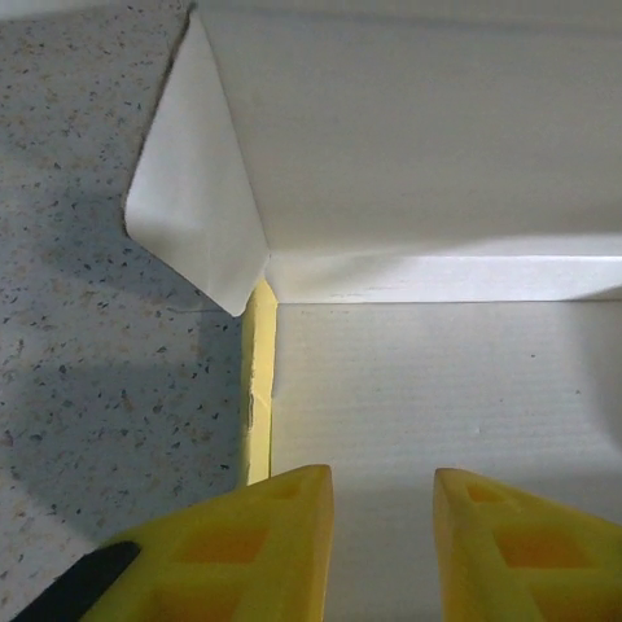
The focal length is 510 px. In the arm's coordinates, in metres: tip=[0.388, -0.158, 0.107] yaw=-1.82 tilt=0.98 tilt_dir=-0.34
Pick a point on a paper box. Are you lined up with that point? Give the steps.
Paper box: at (480, 389)
Spot straight below the gripper: (346, 538)
Error right in the image ≈ 0.051 m
Error up in the image ≈ 0.057 m
Image right, in the arm's axes = (cos(yaw), sin(yaw)) = (cos(-1.82), sin(-1.82)) = (-0.247, -0.969)
Image up, in the arm's axes = (-sin(yaw), cos(yaw)) = (0.969, -0.247)
Move = error right × image right + error up × image up = 0.051 × (-0.247, -0.969) + 0.057 × (0.969, -0.247) = (0.043, -0.063) m
Target = tip + move = (0.388, -0.158) + (0.043, -0.063) = (0.431, -0.221) m
Length of the move = √(0.043² + (-0.063)²) = 0.076 m
Lined up (within 0.02 m)? 0.076 ≥ 0.02, so no
